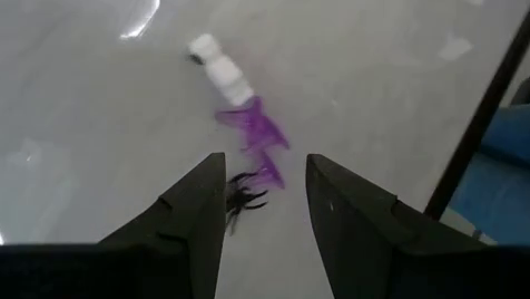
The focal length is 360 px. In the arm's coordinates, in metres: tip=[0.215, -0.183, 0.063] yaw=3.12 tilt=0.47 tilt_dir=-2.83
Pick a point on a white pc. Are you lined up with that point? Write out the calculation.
White pc: pixel (218, 73)
Where the gripper would land: (194, 121)
Error right in the picture ~ 0.009 m
Error up in the picture ~ 0.023 m
Picture right, in the arm's axes = (cos(yaw), sin(yaw)) = (cos(3.12), sin(3.12)) = (-1.000, 0.022)
Picture up, in the arm's axes = (-sin(yaw), cos(yaw)) = (-0.022, -1.000)
Move = error right * picture right + error up * picture up = 0.009 * (-1.000, 0.022) + 0.023 * (-0.022, -1.000) = (-0.010, -0.023) m
Goal = tip + move = (0.215, -0.183) + (-0.010, -0.023) = (0.205, -0.206) m
Length of the move = sqrt((-0.010)**2 + (-0.023)**2) = 0.025 m
Lined up (within 0.02 m)? 0.025 >= 0.02, so no
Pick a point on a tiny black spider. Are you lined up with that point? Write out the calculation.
Tiny black spider: pixel (243, 194)
Where the gripper would land: (194, 121)
Error right in the picture ~ 0.025 m
Error up in the picture ~ -0.040 m
Picture right, in the arm's axes = (cos(yaw), sin(yaw)) = (cos(3.12), sin(3.12)) = (-1.000, 0.022)
Picture up, in the arm's axes = (-sin(yaw), cos(yaw)) = (-0.022, -1.000)
Move = error right * picture right + error up * picture up = 0.025 * (-1.000, 0.022) + (-0.040) * (-0.022, -1.000) = (-0.024, 0.041) m
Goal = tip + move = (0.215, -0.183) + (-0.024, 0.041) = (0.191, -0.142) m
Length of the move = sqrt((-0.024)**2 + 0.041**2) = 0.048 m
Lined up (within 0.02 m)? 0.048 >= 0.02, so no
